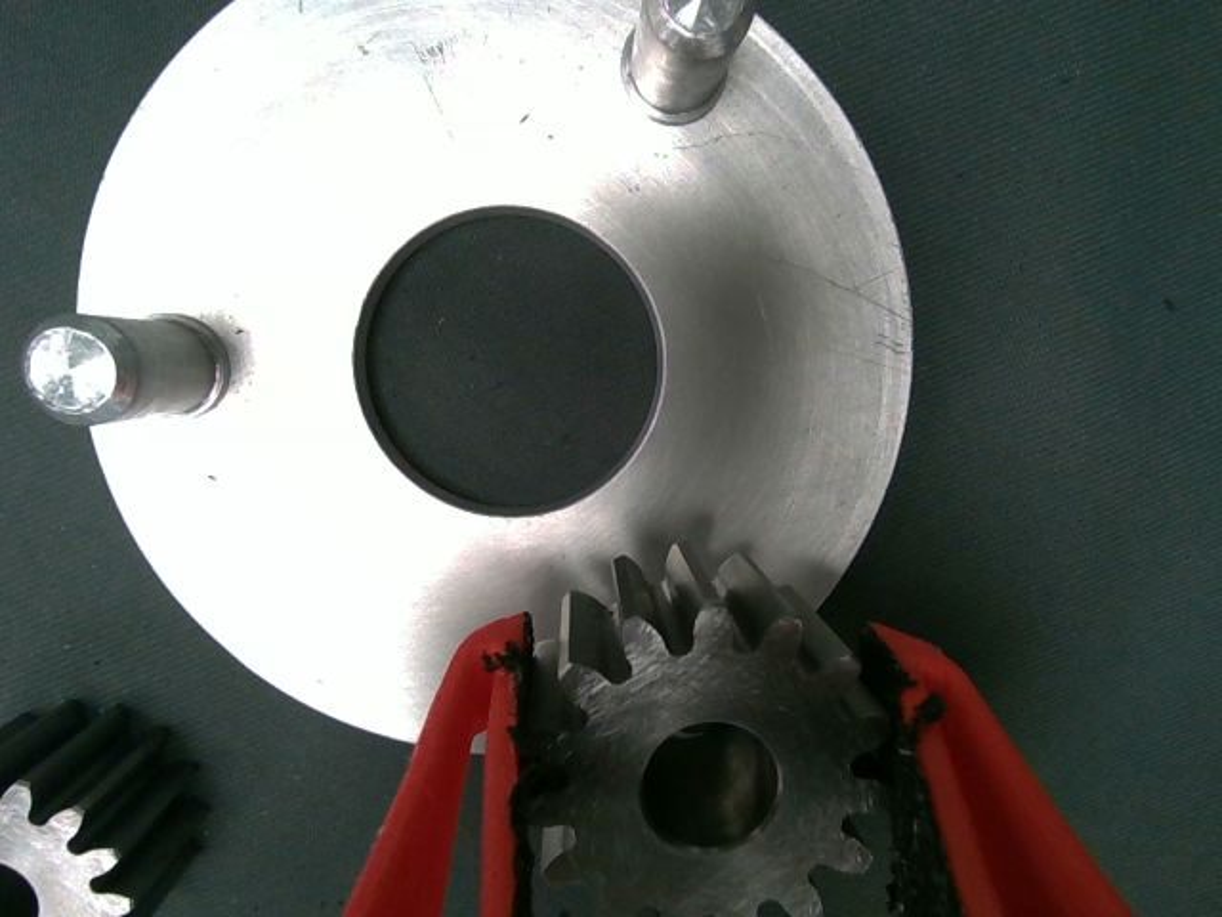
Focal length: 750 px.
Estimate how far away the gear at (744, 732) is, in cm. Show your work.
Actual span ≈ 3.7 cm
Opposite edges: (544, 729), (884, 735)
Span in pixels = √((884 - 544)² + (735 - 729)²) = 340 px
Distance = focal length × actual span / span in pixels = 750 × 3.7 / 340 = 8.2 cm
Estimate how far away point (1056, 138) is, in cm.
12.7
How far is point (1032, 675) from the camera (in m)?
0.142
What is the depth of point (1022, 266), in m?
0.130
